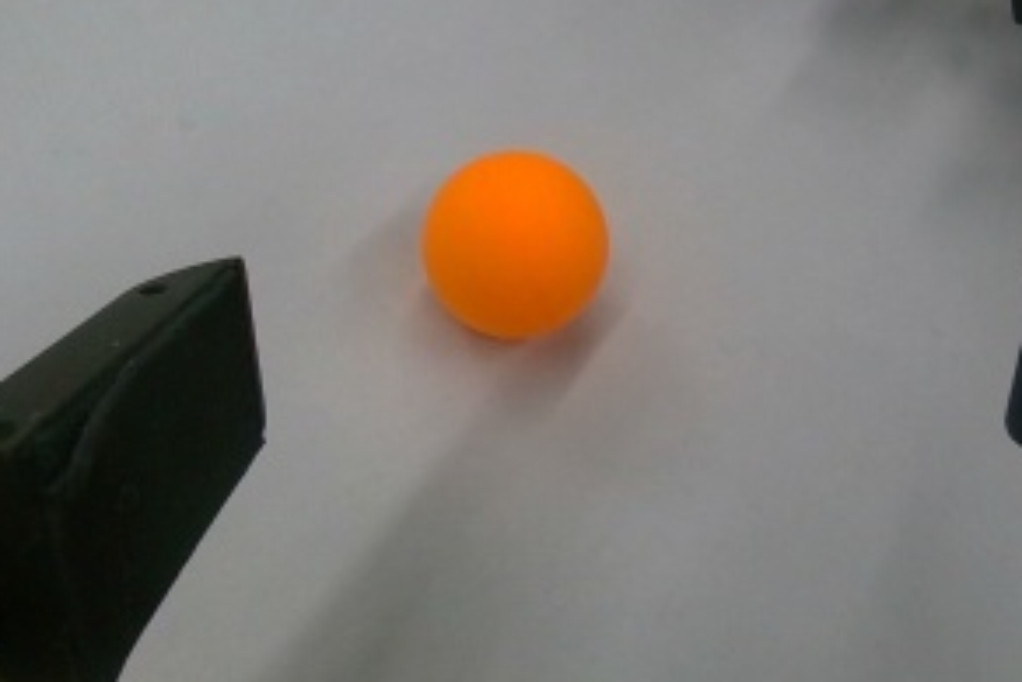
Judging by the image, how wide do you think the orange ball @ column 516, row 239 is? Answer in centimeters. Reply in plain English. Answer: The orange ball @ column 516, row 239 is approximately 3.8 centimeters in width.
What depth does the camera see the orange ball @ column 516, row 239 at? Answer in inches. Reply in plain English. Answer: The depth of the orange ball @ column 516, row 239 is 5.9 inches.
